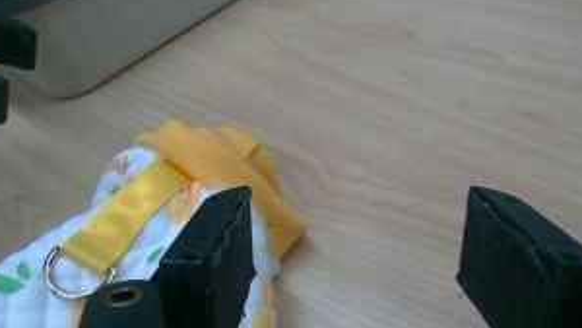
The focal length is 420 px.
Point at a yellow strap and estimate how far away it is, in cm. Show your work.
Position in the image: (99, 243)
Opposite edges: (80, 263), (176, 167)
Size in pixels = sqrt((176 - 80)^2 + (263 - 167)^2) = 136 px
Physical size ≈ 5.4 cm
Depth = focal length * physical size / size in pixels = 420 * 5.4 / 136 = 16.7 cm
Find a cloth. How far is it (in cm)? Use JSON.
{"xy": [0, 321], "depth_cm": 14.3}
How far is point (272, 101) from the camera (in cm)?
30.6
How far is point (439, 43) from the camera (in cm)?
32.7
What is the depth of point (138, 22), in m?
0.350
